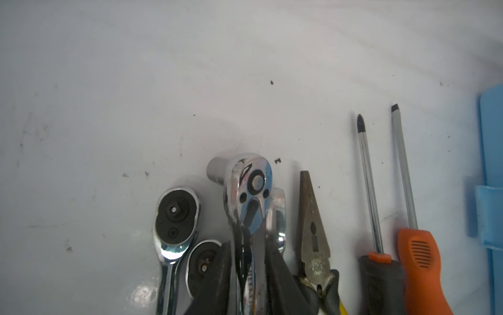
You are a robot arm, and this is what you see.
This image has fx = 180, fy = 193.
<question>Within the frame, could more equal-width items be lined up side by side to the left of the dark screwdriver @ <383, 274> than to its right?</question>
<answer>yes</answer>
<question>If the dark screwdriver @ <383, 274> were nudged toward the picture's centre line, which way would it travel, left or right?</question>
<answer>left</answer>
